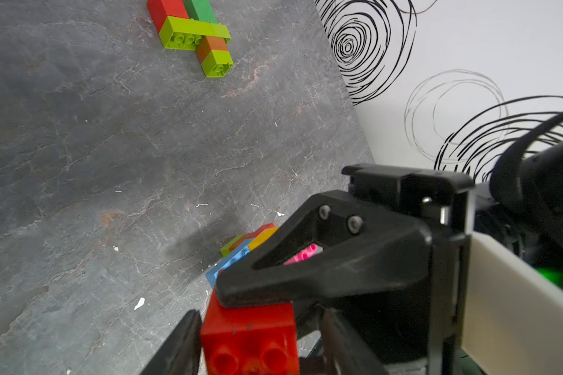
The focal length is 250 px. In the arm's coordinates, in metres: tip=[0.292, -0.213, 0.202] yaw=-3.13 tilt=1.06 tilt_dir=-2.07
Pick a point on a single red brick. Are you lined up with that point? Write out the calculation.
Single red brick: pixel (250, 360)
Going straight down, the gripper lands at: (262, 328)
Offset right in the image ≈ -0.007 m
Offset up in the image ≈ -0.008 m
Image right, in the arm's axes = (cos(yaw), sin(yaw)) = (cos(-3.13), sin(-3.13)) = (-1.000, -0.012)
Image up, in the arm's axes = (-sin(yaw), cos(yaw)) = (0.012, -1.000)
Move = offset right × image right + offset up × image up = -0.007 × (-1.000, -0.012) + (-0.008) × (0.012, -1.000) = (0.007, 0.008) m
New position = tip + move = (0.292, -0.213) + (0.007, 0.008) = (0.299, -0.205) m
Length of the move = √(0.007² + 0.008²) = 0.011 m
Lined up (within 0.02 m)? 0.011 < 0.02, so yes
